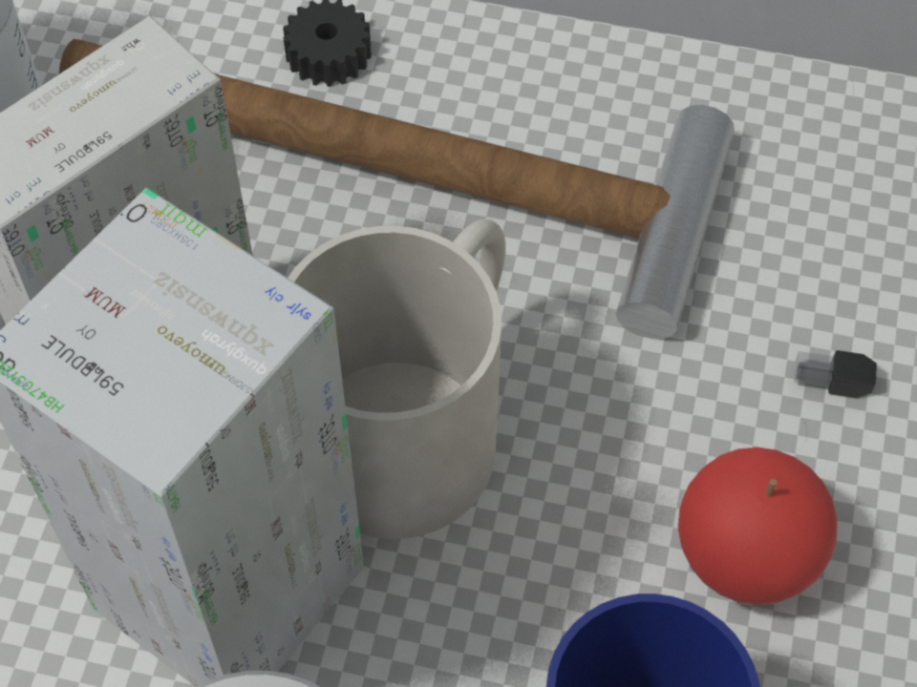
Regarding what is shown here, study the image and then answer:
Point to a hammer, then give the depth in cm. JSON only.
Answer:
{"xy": [518, 179], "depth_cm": 74.0}

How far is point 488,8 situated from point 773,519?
0.319 m

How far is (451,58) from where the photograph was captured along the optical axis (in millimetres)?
805

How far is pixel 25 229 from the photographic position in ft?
1.818

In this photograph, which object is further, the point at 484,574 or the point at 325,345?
the point at 484,574

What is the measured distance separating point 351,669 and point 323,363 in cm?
17.8

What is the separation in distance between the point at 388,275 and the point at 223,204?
2.77 inches

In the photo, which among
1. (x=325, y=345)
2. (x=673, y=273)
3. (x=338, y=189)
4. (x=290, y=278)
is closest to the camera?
(x=325, y=345)

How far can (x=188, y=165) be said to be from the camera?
59.7 centimetres

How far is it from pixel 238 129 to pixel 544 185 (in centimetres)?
14.3

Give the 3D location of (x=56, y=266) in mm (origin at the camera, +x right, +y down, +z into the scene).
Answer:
(-138, -26, 580)

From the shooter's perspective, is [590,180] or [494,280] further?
[590,180]

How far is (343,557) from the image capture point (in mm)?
641

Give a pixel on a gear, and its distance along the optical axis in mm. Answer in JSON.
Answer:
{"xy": [327, 42], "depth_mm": 789}

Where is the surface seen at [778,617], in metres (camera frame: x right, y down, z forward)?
(0.125, 0.108, 0.661)

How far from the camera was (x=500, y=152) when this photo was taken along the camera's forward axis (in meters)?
0.745

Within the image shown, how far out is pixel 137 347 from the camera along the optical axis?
0.494m

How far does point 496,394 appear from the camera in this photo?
639 mm

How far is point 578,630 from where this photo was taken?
57.3 centimetres
